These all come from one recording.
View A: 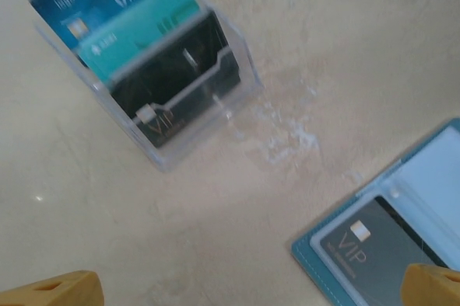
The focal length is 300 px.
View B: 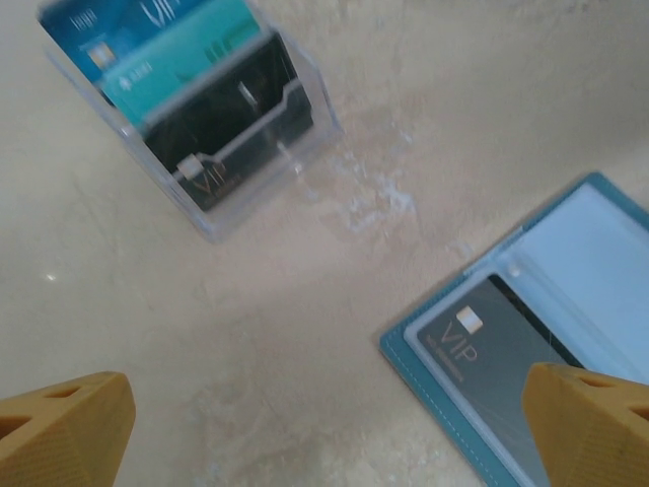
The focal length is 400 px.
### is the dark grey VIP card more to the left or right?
right

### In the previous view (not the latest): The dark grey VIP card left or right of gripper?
right

